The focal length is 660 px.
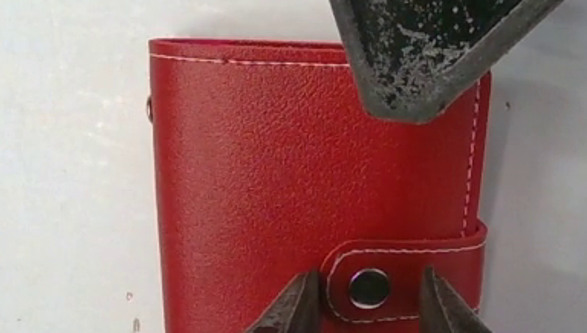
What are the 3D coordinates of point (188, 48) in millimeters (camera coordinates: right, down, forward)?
(-21, -24, 141)

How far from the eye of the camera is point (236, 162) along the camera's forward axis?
0.467ft

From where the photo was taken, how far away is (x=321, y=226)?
0.143 metres

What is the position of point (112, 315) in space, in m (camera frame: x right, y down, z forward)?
(-0.048, 0.040, 0.183)

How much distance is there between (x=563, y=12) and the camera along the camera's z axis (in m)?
0.155

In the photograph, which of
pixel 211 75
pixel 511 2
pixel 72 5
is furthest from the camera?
pixel 72 5

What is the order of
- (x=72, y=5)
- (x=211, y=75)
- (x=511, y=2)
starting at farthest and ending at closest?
(x=72, y=5) → (x=211, y=75) → (x=511, y=2)

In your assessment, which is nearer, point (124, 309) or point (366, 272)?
point (366, 272)

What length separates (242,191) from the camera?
0.144 metres

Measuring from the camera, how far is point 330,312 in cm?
14.3

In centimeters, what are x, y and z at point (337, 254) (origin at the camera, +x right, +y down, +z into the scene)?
(1.0, 1.9, 14.2)

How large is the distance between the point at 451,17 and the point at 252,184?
0.064 metres

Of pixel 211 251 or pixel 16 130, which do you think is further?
pixel 16 130

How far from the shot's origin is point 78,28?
165 millimetres

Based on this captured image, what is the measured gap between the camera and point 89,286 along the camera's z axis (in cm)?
18.1

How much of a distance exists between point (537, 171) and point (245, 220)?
0.076 m

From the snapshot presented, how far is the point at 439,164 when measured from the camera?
0.461ft

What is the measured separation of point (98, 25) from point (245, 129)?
5.0 centimetres

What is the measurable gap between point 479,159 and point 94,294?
0.353 ft

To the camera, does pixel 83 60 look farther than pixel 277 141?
Yes

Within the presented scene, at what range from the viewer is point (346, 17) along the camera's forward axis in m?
0.102

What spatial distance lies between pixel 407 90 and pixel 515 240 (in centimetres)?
8.2

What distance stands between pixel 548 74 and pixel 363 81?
7.1 centimetres
